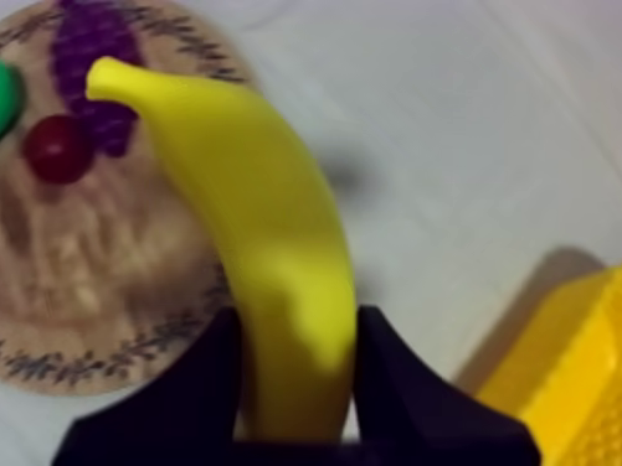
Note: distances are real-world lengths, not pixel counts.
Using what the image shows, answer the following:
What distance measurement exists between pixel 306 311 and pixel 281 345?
1.0 cm

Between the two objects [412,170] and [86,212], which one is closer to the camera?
[86,212]

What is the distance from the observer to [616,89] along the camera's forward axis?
417 millimetres

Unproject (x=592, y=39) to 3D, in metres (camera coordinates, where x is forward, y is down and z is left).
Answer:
(0.418, -0.206, -0.297)

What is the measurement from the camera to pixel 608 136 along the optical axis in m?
0.41

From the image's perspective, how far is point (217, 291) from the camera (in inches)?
12.44

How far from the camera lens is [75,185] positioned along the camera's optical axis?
31.4 centimetres

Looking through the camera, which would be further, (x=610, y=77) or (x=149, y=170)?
(x=610, y=77)

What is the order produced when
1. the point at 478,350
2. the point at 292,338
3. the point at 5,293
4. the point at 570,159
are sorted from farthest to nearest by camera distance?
the point at 570,159
the point at 478,350
the point at 5,293
the point at 292,338

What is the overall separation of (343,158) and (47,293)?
0.775ft

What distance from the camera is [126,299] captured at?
310mm

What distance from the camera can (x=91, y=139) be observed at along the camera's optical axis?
11.68 inches

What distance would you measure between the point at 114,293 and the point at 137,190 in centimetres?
7.3

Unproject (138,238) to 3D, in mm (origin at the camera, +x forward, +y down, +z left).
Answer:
(317, 4, 118)

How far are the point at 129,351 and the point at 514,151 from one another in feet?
1.12

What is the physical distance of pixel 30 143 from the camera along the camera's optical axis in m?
0.27

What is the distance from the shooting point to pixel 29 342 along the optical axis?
291 mm

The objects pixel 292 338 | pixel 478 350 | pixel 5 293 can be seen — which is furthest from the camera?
pixel 478 350

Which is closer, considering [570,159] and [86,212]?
[86,212]

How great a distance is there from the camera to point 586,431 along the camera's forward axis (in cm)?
36.5

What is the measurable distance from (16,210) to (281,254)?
28.3 cm

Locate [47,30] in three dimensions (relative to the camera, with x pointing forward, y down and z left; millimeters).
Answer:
(312, -158, 205)

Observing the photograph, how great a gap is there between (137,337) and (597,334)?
386 mm
